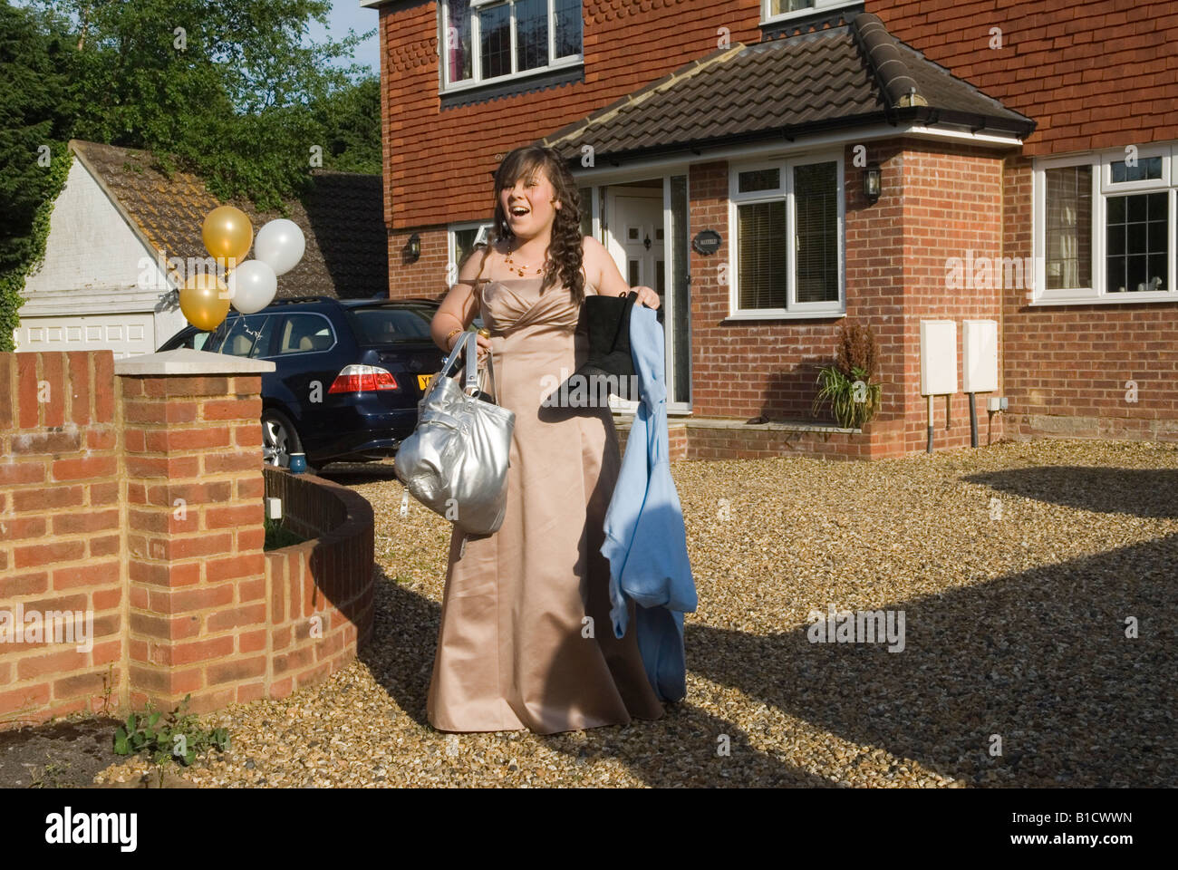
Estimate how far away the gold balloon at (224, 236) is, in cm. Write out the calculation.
Endpoints: (227, 205), (227, 267)
Actual size ≈ 34.2 cm
Apparent size = 267 - 205 = 62 px
Focal length ≈ 1260 px
Distance = focal length × actual size / apparent size = 1260 × 34.2 / 62 = 695.0 cm
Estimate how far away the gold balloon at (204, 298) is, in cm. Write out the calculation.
Endpoints: (205, 273), (205, 330)
Actual size ≈ 29.4 cm
Apparent size = 330 - 273 = 57 px
Distance = focal length × actual size / apparent size = 1260 × 29.4 / 57 = 649.9 cm
